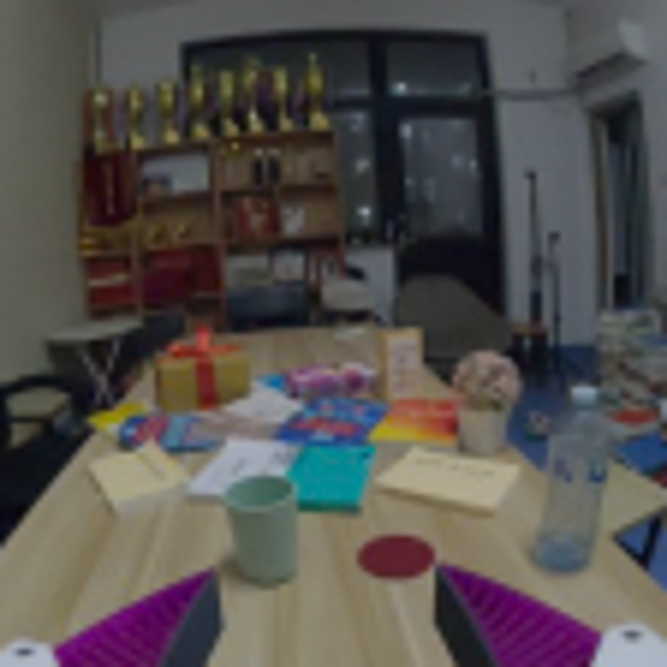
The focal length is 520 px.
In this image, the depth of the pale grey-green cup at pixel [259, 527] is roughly 52.9 centimetres.
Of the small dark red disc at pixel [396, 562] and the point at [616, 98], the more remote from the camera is the point at [616, 98].
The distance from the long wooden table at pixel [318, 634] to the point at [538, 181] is 419.5 centimetres.
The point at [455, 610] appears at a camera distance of 11.7 centimetres.
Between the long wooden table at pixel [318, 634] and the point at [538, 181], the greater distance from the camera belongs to the point at [538, 181].
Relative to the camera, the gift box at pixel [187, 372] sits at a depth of 112.8 centimetres.
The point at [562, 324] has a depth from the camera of 419.3 centimetres.
